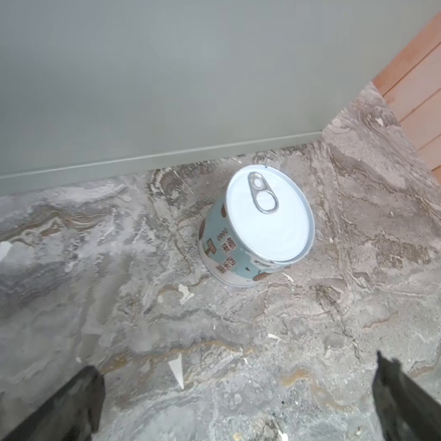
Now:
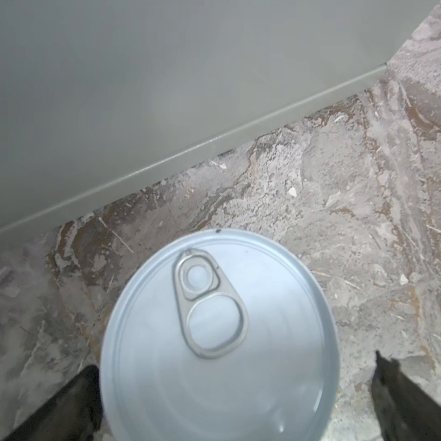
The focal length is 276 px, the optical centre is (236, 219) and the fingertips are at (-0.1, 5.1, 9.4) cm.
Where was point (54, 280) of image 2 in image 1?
[150, 197]
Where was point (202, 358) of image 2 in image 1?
[262, 212]
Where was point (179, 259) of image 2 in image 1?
[250, 174]
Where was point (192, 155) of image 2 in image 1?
[227, 150]
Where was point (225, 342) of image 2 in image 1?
[271, 209]
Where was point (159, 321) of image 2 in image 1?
[244, 195]
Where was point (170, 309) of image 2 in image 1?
[248, 192]
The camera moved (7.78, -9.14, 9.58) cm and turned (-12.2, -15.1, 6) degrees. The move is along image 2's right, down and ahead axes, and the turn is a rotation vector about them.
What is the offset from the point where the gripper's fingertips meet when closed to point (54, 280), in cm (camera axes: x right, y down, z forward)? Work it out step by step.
Same point in image 1: (150, 197)
Lens distortion: small
Corrected for the turn = (150, 197) rotated by (12.2, 15.1, -6) degrees = (219, 144)
Parallax in x = 219 - 54 = 165 px
Pixels from centre = 219 - 236 = -17 px
Depth = (focal length · move right - pixels from centre · move ahead) / parallax = (276 · 7.78 - (-17) · 9.58) / 165 = (2147.28 - (-162.86)) / 165 = 2310.14 / 165 = 14.0 cm
Right of the camera ≈ -9.2 cm
Down from the camera ≈ 2.9 cm
From the fingertips = (right, down, depth) - fingertips = (-9.2, 2.9, 14.0) - (-0.1, 5.1, 9.4) = (-9.1, -2.2, 4.6) cm
Between the fingers? no
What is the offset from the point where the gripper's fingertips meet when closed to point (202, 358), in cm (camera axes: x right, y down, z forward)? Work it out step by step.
Same point in image 1: (262, 212)
Lens distortion: small
Corrected for the turn = (262, 212) rotated by (12.2, 15.1, -6) degrees = (337, 142)
Parallax in y = 142 - 358 = -216 px
Pixels from centre = 142 - 219 = -77 px
Depth = (focal length · move down - pixels from centre · move ahead) / parallax = (276 · (-9.14) - (-77) · 9.58) / (-216) = (-2522.64 - (-737.66)) / (-216) = -1784.98 / (-216) = 8.3 cm
Right of the camera ≈ -1.0 cm
Down from the camera ≈ 3.9 cm
From the fingertips = (right, down, depth) - fingertips = (-1.0, 3.9, 8.3) - (-0.1, 5.1, 9.4) = (-0.9, -1.2, -1.1) cm
Between the fingers? maybe
